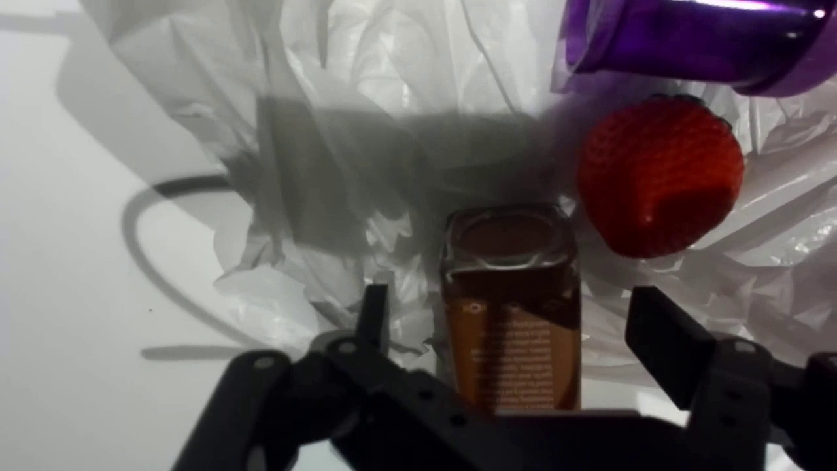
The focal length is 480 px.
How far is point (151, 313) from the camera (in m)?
0.233
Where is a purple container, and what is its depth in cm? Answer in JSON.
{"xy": [707, 45], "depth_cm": 10.8}
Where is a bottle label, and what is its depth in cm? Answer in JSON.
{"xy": [522, 366], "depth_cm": 15.0}
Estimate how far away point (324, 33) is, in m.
0.151
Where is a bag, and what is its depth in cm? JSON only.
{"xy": [365, 171], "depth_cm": 17.1}
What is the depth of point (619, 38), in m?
0.110
